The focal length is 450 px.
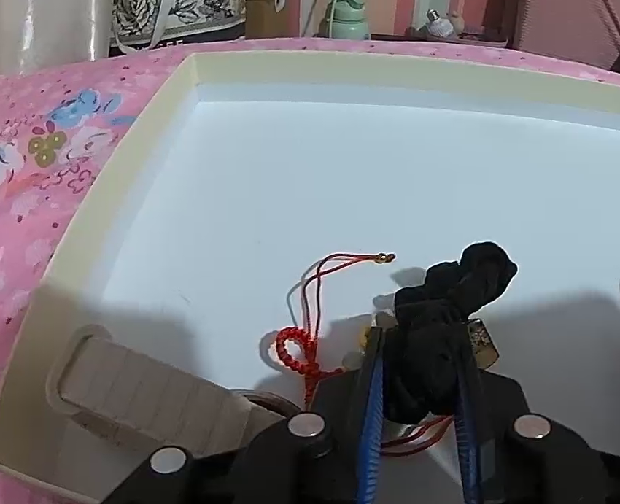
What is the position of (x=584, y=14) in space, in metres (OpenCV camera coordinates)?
(0.608, -0.560, 0.795)

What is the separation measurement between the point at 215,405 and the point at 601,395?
0.404 ft

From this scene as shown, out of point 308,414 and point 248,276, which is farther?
point 248,276

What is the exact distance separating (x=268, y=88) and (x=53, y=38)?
0.417 meters

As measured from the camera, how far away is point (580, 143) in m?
0.230

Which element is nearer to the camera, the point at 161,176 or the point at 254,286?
the point at 254,286

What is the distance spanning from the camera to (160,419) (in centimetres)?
9.8

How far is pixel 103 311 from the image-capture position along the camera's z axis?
0.162 meters

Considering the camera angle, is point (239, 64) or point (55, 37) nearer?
point (239, 64)

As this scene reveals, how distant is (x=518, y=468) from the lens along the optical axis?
0.066 metres

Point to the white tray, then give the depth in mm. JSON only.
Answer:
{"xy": [82, 222], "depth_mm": 153}

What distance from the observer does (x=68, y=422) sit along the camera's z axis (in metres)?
0.131

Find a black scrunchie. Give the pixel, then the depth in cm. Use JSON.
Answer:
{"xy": [454, 319], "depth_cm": 12.6}

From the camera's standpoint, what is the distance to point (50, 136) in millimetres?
235

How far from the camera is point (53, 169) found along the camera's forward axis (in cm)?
22.1

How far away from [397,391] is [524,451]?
46mm

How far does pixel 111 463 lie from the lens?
12.3 centimetres

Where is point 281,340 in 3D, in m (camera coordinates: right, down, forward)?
(-0.010, 0.029, 0.150)

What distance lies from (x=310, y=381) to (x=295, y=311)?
2.9 cm

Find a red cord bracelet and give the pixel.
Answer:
(300, 349)
